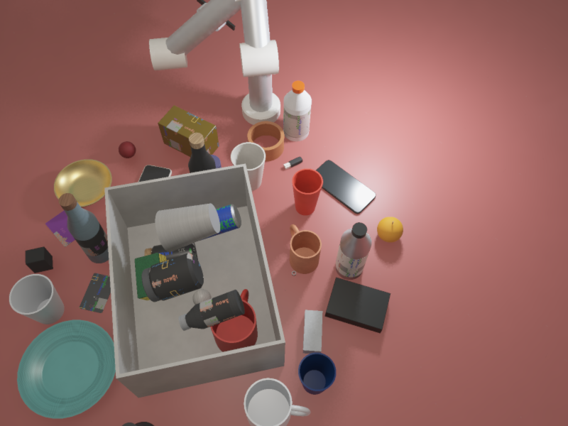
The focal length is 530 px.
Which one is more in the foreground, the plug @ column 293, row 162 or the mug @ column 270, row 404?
The mug
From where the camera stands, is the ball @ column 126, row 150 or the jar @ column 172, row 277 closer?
The jar
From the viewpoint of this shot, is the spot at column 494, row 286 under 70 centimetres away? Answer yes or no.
No
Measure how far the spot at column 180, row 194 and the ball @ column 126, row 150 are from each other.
Around 24.4 centimetres
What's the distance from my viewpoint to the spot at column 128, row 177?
Around 133.1 centimetres
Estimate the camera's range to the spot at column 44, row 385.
Around 107.3 centimetres
